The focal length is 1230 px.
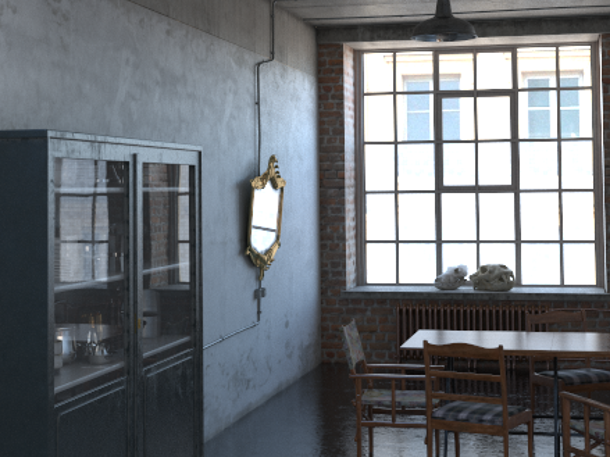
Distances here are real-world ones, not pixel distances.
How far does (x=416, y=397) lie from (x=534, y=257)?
5753mm

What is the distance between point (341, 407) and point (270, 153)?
2536 millimetres

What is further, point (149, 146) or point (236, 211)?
point (236, 211)

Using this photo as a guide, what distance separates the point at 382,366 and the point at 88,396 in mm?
3768

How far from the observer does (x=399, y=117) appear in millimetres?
14934

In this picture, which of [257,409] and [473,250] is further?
[473,250]

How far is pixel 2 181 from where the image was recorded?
563 centimetres

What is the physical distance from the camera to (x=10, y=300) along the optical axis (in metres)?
5.64

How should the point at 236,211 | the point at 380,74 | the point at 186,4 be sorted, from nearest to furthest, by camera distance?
the point at 186,4 < the point at 236,211 < the point at 380,74

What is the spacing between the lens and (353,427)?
10565 millimetres

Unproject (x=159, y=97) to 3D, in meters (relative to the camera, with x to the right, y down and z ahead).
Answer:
(-1.06, -0.95, 8.86)

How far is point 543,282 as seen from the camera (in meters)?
14.6

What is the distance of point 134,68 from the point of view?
8356 mm

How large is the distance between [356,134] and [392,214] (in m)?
1.07

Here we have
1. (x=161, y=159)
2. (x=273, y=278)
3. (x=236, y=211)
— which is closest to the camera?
(x=161, y=159)

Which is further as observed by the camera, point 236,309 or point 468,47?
point 468,47

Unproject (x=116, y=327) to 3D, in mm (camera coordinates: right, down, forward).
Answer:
(-994, 514, 6530)

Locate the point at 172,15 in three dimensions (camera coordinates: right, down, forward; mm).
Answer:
(-993, -1598, 9161)

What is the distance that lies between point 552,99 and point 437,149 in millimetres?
1484

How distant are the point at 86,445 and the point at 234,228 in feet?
15.9

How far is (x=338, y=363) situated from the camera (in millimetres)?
14366

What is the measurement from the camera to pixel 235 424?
35.2ft

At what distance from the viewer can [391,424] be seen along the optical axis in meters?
9.01
